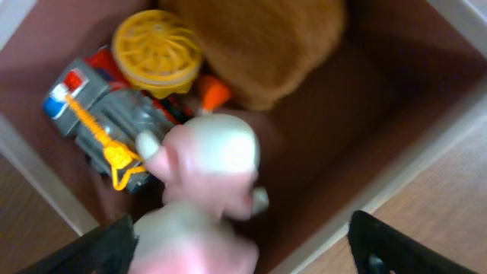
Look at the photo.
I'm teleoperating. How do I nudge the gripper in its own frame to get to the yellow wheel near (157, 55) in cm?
5.2 cm to the left / 5.1 cm up / 8.6 cm forward
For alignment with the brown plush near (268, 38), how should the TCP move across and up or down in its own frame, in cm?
1.3 cm to the right / 6.2 cm up
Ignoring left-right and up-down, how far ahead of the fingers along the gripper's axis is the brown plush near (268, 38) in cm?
6.9 cm
